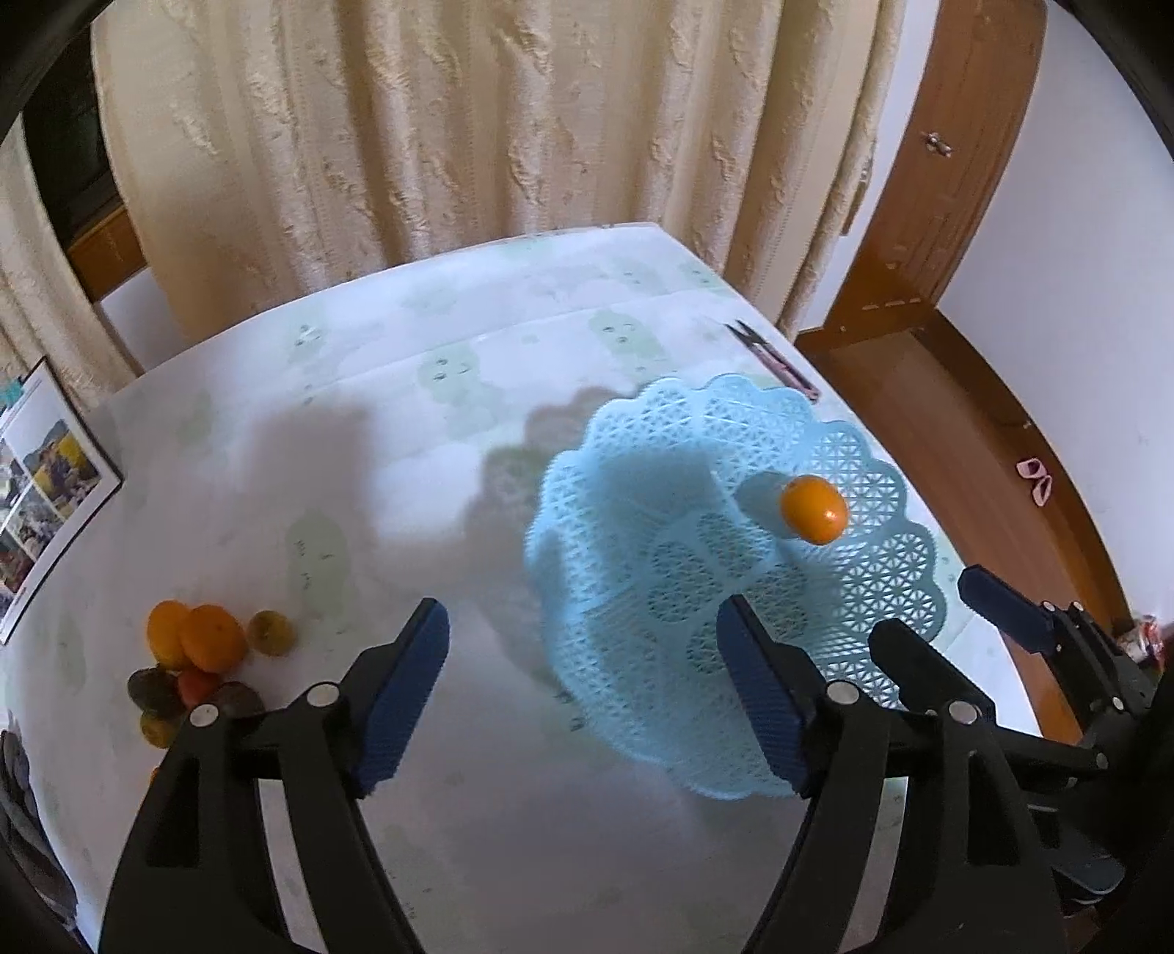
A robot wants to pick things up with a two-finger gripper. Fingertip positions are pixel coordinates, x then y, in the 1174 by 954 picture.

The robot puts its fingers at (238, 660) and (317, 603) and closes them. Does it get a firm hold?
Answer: No

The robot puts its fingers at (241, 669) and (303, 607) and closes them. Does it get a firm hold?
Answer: No

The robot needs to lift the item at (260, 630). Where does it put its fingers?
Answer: [[264, 674], [291, 598]]

